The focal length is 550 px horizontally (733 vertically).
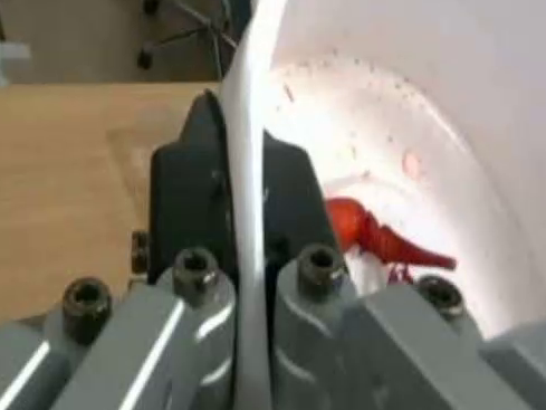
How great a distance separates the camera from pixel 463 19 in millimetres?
251

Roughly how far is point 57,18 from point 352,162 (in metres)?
2.211

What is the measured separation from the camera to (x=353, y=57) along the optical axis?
0.251m

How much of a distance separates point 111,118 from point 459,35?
57.4cm

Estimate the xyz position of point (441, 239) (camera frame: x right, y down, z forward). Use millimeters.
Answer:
(70, 10, 253)

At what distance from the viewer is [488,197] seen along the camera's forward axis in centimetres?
27.0

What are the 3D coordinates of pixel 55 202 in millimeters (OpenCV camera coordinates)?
(-257, 0, 611)

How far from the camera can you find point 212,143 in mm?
140

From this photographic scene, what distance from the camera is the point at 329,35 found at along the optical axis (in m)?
0.239

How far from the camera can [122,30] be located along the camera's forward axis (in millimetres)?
2342

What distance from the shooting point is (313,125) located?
233 mm

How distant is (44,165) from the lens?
0.630 metres

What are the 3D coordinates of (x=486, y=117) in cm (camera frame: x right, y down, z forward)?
(9.4, -3.1, 26.7)

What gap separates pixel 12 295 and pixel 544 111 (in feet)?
1.552

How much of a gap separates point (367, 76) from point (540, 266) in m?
0.100

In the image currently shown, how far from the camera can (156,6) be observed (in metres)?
2.527
